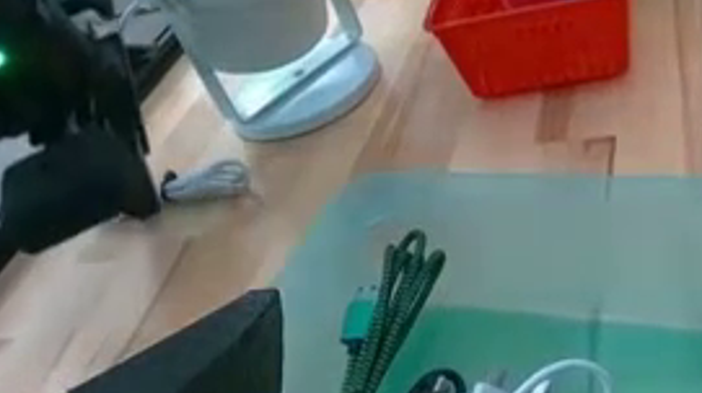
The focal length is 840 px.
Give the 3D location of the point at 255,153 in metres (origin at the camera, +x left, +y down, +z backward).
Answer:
(0.057, -0.026, -0.526)

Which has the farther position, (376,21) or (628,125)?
(376,21)

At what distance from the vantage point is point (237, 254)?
447mm

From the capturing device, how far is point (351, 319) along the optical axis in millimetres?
326

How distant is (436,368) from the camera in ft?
1.009

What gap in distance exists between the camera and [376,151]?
1.559 ft

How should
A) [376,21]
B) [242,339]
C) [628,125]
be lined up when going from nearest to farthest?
1. [242,339]
2. [628,125]
3. [376,21]

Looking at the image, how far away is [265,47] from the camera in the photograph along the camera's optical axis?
0.500 metres

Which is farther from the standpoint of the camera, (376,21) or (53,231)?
(376,21)

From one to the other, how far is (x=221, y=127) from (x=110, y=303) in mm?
155

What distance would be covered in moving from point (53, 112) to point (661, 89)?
1.001ft

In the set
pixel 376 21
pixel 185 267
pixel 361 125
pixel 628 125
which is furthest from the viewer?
pixel 376 21

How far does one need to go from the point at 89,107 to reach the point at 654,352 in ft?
0.973

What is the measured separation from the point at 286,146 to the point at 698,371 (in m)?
0.297

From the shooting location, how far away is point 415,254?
335 mm

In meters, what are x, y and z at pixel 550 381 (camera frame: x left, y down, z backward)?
(-0.068, 0.063, -0.281)

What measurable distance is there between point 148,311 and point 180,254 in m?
0.041

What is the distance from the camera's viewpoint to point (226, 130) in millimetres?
560

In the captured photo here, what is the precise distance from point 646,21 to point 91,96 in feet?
1.014

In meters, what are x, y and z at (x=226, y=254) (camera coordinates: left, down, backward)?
(0.063, 0.030, -0.450)

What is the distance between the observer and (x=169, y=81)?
658 millimetres

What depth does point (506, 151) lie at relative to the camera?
429 mm
